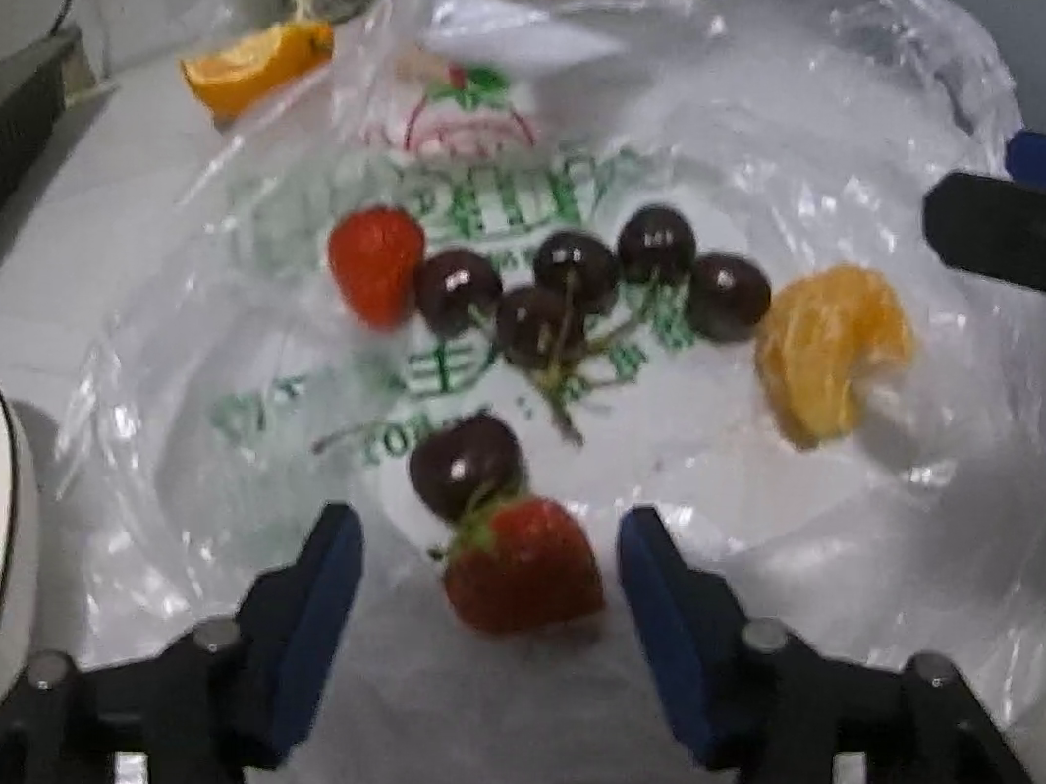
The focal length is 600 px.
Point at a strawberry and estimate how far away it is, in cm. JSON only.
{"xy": [378, 243], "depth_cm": 18.8}
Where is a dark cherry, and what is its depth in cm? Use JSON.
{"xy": [727, 297], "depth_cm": 16.9}
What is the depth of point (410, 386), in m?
0.183
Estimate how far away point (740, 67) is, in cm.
19.0
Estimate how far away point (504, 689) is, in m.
0.123
